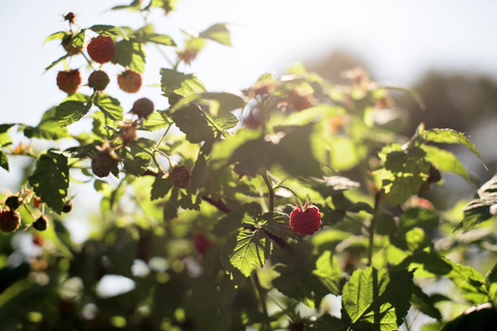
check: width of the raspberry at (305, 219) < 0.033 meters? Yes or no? yes
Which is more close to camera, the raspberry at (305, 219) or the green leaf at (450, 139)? the raspberry
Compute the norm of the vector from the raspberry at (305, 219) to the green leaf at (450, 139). 0.11 meters
